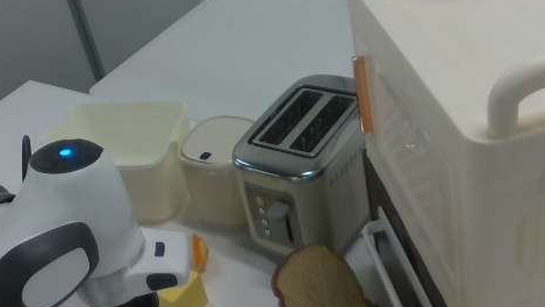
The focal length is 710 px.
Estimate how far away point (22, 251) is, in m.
0.63
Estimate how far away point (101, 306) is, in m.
0.74
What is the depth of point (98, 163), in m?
0.67
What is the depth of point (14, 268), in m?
0.63
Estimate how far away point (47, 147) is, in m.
0.69
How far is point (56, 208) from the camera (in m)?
0.65
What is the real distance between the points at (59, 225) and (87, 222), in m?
0.03
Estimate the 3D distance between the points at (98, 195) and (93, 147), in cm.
5.0
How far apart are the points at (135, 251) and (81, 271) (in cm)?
7.8
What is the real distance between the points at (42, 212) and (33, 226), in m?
0.01
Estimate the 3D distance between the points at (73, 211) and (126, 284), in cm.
11.4
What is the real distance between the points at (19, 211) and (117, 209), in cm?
9.6
